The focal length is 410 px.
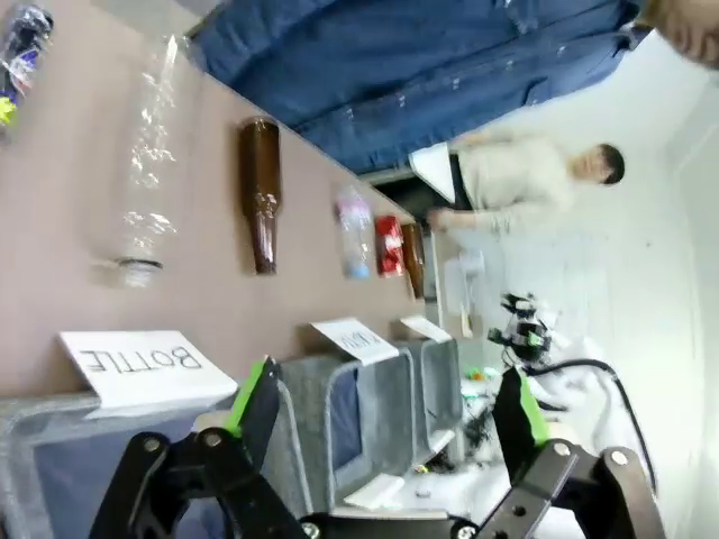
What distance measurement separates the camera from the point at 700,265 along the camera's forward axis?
2.752m

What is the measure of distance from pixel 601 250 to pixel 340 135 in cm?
354.6

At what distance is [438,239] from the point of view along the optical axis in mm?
2223

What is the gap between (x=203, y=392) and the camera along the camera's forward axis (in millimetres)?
305

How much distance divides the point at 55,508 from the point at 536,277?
4.008m

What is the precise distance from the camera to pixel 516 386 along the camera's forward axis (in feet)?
0.437

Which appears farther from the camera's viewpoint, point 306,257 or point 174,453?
point 306,257

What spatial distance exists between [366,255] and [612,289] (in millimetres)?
3412

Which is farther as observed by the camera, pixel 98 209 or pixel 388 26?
pixel 388 26

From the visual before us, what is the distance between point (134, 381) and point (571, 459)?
28.9cm

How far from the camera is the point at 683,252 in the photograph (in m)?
2.940

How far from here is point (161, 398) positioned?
0.269 meters

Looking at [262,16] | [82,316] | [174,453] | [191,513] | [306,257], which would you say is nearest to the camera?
[174,453]

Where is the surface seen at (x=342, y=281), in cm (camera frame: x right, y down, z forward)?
(-3.0, 1.0, 72.0)

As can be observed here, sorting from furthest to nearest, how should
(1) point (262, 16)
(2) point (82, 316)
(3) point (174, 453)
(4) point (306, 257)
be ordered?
(4) point (306, 257) → (1) point (262, 16) → (2) point (82, 316) → (3) point (174, 453)

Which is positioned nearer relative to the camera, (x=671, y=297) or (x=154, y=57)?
(x=154, y=57)

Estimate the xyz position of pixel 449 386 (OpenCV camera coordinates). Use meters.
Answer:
(0.232, 0.285, 0.998)

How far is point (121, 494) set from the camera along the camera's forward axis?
75 mm

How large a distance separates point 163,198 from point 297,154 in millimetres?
288

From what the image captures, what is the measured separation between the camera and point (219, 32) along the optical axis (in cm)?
48.9

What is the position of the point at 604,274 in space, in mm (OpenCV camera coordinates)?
(2301, -9, 3342)

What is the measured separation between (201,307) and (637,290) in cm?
387.7

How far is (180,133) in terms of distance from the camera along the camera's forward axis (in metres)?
0.413
